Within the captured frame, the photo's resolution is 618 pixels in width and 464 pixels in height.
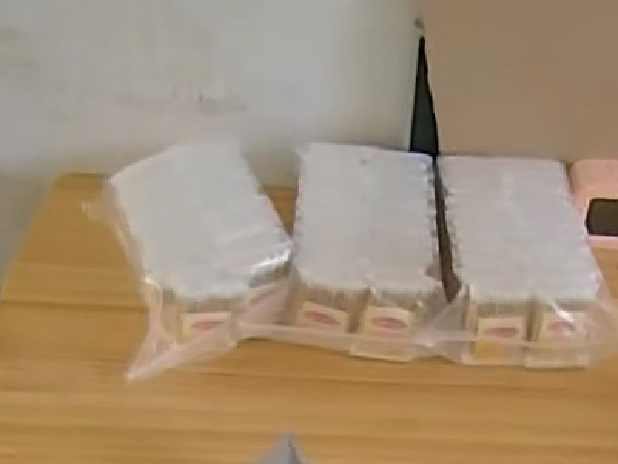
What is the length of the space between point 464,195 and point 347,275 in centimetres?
14.9

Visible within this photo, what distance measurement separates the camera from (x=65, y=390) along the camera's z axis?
2.232ft

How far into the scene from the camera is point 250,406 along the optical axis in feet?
2.38

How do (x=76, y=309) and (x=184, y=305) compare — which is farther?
(x=76, y=309)

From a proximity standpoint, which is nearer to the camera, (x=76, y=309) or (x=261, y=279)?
(x=261, y=279)

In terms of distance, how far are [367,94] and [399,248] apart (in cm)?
19.0

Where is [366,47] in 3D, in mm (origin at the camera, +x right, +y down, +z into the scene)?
(54, -176, 858)

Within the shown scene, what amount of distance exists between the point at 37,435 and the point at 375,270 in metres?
0.28

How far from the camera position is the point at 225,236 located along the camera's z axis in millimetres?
759

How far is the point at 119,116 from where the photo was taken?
90.3cm

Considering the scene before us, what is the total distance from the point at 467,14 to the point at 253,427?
402 mm

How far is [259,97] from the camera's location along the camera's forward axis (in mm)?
853

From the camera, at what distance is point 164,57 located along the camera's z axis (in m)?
0.87

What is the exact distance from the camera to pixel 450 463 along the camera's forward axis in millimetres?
700

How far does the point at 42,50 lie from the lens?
0.88 metres

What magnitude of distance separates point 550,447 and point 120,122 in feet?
1.66

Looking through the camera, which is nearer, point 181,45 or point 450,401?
point 450,401

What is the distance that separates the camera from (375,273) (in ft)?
2.44

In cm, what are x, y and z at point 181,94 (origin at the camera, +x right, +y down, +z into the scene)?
(-12.4, -13.3, 88.6)

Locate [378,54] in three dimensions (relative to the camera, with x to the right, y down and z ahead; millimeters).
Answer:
(66, -169, 861)

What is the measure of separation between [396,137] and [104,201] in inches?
11.40
